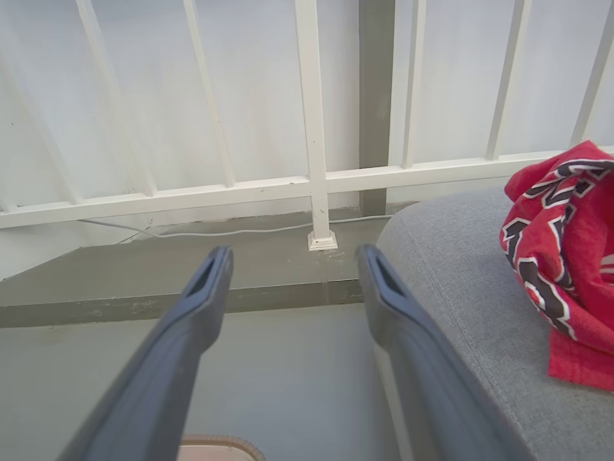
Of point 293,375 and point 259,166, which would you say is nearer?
point 293,375

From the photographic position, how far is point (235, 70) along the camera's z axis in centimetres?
81.7

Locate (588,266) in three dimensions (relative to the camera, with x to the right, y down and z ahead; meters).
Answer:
(0.174, 0.022, 0.201)

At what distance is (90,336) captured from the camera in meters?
0.702

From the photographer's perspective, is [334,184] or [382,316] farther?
[334,184]

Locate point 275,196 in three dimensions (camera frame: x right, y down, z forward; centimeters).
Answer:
(-7.6, -8.0, 73.4)

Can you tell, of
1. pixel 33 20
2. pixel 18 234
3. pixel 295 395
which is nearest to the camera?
pixel 295 395

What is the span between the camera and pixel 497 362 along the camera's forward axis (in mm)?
241

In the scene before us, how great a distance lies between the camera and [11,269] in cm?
79.8

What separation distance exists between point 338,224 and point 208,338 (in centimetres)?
82.9

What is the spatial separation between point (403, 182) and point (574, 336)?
0.559 metres

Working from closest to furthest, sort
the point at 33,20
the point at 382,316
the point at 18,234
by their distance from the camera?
the point at 382,316
the point at 33,20
the point at 18,234

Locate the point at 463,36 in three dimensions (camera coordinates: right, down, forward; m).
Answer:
(0.398, -0.494, 0.812)

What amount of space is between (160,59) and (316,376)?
857mm

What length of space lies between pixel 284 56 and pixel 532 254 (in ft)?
2.591

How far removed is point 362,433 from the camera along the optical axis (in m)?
0.501

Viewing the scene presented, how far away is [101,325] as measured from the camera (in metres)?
0.727

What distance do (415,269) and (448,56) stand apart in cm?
73.3

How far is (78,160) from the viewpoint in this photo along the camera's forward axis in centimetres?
88.4

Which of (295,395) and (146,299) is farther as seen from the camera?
(146,299)

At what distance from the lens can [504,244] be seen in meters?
0.243

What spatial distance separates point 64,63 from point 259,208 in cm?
66.8

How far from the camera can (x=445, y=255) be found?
0.347 m
